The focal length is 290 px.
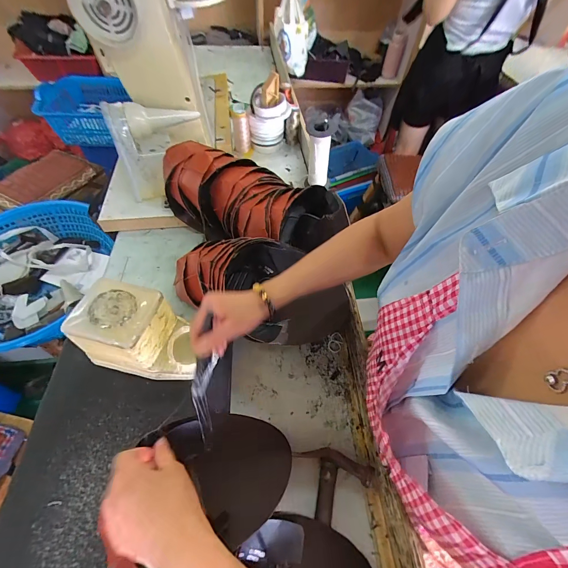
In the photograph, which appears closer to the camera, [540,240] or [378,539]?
[540,240]

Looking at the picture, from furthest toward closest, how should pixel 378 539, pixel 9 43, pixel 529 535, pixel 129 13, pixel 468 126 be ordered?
1. pixel 9 43
2. pixel 129 13
3. pixel 378 539
4. pixel 468 126
5. pixel 529 535

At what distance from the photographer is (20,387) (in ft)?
3.889

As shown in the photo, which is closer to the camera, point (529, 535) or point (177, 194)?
point (529, 535)

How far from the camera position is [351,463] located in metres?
0.448

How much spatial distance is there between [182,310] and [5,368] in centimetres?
106.5

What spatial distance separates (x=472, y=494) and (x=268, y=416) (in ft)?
1.169

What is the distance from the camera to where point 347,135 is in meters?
1.923

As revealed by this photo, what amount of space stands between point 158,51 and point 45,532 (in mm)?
795

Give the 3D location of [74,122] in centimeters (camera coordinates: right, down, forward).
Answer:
(-93.9, -72.6, 130.9)

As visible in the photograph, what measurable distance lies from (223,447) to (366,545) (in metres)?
0.244

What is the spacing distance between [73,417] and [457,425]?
0.527 meters

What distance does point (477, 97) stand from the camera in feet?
4.298

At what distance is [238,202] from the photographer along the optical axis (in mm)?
614

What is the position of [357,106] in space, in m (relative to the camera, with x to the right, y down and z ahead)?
(0.463, -1.127, 1.848)

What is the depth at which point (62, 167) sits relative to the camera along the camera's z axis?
1165 millimetres

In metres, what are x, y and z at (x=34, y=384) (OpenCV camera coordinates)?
(-1.049, 0.423, 1.229)

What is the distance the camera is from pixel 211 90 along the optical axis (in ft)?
3.437

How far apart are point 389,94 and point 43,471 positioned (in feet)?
7.884

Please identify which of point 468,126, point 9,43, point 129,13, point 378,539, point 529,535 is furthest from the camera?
point 9,43

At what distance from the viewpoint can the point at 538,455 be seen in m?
0.127

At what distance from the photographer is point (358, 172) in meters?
1.736

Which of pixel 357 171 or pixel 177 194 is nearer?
pixel 177 194
